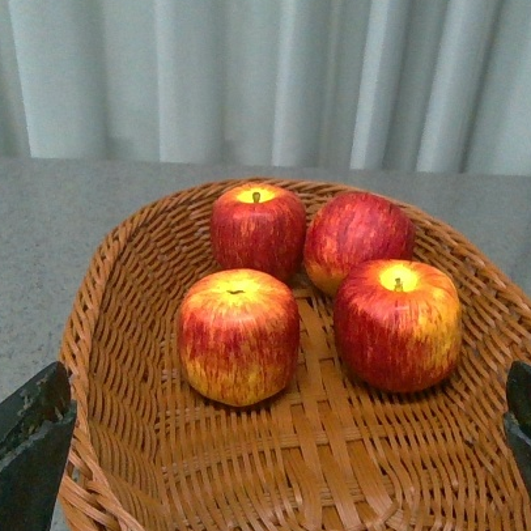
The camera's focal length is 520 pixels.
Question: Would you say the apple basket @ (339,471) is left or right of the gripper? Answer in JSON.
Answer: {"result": "right"}

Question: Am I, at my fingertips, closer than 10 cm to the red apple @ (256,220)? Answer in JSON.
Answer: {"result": false}

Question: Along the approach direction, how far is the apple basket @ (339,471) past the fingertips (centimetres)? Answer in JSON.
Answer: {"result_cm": 8.6}

